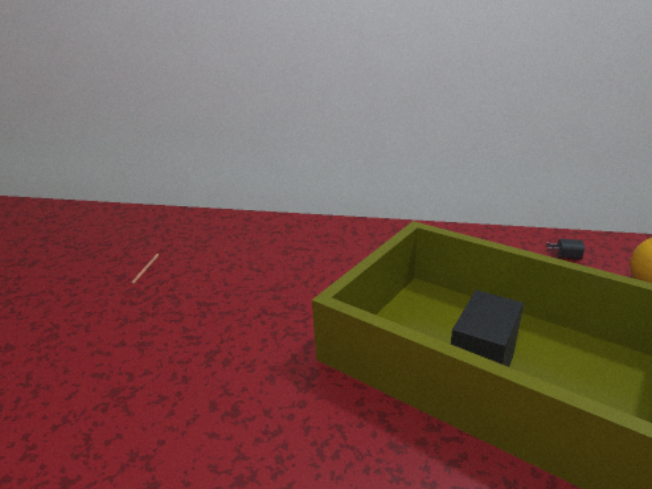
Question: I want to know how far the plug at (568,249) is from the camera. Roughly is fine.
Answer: 617mm

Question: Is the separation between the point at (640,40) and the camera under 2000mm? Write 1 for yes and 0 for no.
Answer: 1

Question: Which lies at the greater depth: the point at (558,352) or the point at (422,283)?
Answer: the point at (422,283)

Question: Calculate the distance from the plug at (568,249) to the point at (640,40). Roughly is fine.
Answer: 389mm

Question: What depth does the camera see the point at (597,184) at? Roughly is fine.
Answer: 852mm

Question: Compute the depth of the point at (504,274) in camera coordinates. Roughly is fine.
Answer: 519mm

